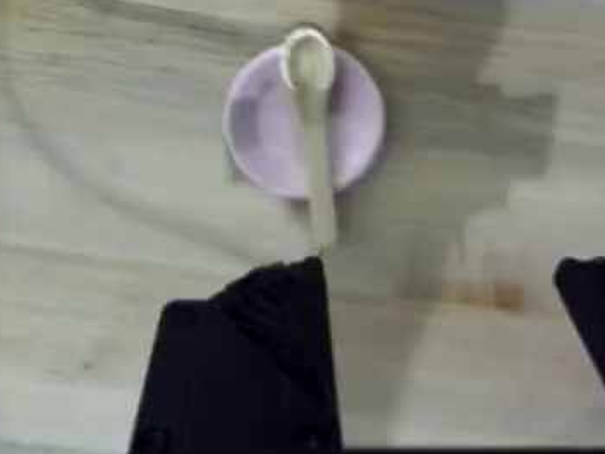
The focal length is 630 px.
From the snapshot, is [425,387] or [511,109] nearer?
[511,109]

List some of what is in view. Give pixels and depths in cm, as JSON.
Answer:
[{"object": "pink plate", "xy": [267, 129], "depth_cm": 31.5}, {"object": "wooden spoon", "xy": [311, 117], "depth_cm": 30.1}]

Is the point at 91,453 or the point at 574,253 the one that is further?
the point at 91,453

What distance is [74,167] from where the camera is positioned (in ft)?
1.074

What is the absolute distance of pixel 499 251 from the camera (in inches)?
13.93

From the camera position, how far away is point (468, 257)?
0.355 meters

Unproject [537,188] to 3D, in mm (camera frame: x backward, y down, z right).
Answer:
(-339, -21, 127)

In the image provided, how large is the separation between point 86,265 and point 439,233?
19.8cm

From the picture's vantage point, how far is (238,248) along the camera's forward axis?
34.9 cm

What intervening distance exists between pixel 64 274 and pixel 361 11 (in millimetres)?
214

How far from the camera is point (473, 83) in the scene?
316 millimetres

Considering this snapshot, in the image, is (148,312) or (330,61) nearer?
(330,61)

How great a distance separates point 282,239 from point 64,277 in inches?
4.93

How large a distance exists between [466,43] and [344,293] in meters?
0.149

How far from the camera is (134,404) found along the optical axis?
387mm

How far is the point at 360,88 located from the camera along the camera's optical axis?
0.998 ft

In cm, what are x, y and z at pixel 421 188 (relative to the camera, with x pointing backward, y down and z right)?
(-33.8, -2.1, 6.4)

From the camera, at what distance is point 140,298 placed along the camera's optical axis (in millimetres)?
359
